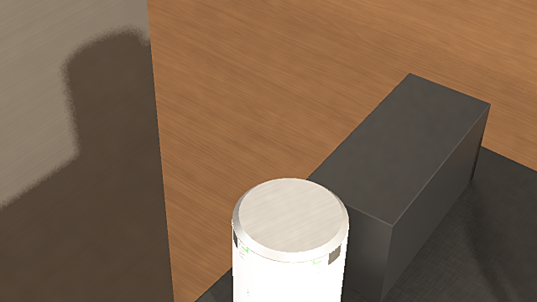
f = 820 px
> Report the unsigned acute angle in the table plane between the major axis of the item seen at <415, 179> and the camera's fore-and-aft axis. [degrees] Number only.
34
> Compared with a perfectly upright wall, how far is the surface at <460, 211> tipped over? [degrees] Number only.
90
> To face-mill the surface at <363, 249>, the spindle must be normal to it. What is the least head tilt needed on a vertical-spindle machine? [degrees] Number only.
90
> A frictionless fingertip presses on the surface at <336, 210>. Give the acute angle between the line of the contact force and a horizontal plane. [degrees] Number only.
89
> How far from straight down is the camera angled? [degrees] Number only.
49
